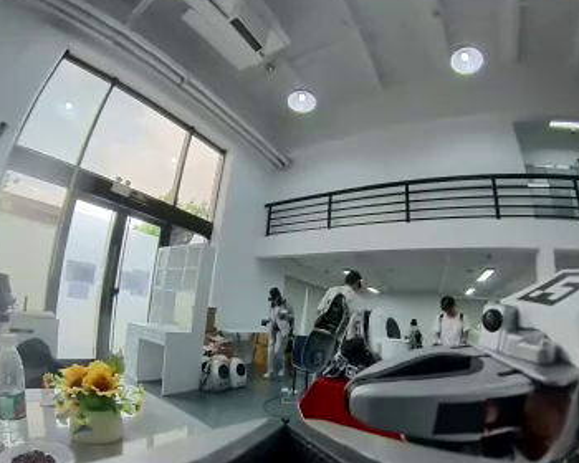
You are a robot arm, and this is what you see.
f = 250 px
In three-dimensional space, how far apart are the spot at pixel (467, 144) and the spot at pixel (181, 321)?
Approx. 5.87 m
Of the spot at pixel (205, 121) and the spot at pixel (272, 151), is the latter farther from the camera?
Yes
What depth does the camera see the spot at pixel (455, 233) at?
Approx. 3.78 m
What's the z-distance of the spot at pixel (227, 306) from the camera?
Approx. 4.66 m
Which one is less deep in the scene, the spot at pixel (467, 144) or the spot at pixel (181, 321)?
The spot at pixel (181, 321)
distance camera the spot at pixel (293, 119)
Approx. 6.52 m
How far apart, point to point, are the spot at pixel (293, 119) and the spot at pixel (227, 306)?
Approx. 4.94 m
